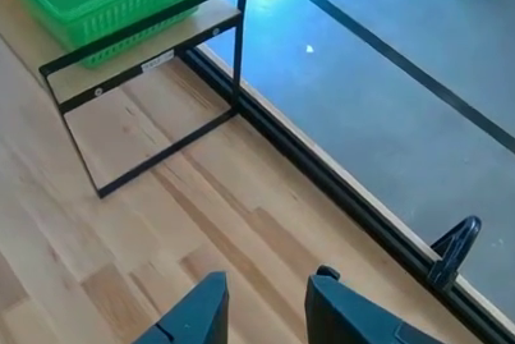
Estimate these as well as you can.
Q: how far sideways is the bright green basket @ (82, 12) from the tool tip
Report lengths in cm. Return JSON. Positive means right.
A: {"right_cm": -11.8}
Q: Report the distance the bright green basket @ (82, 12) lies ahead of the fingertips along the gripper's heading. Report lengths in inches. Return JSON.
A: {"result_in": 9.2}
